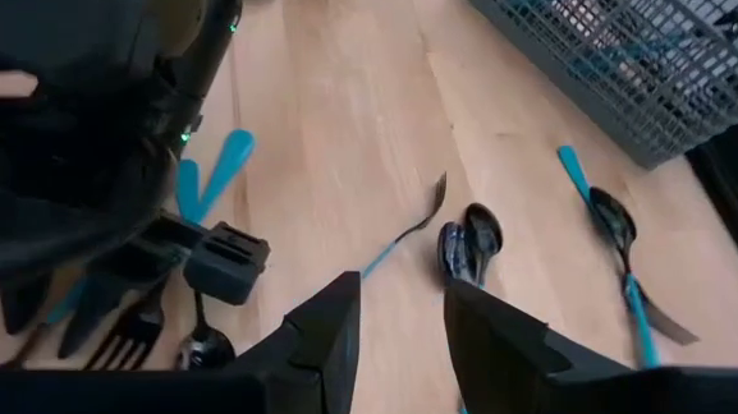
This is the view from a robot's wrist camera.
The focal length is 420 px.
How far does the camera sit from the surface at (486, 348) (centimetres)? 7.5 cm or so.
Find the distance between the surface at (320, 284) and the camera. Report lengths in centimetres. Somewhere near 28.3 cm.
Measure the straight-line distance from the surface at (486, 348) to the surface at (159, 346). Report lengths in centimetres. Estimated: 22.4 cm.
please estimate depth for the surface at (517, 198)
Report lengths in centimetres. I'd estimate 37.1 cm.
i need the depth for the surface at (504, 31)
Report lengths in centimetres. Close to 47.3 cm.
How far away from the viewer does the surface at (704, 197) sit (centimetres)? 45.0 cm.
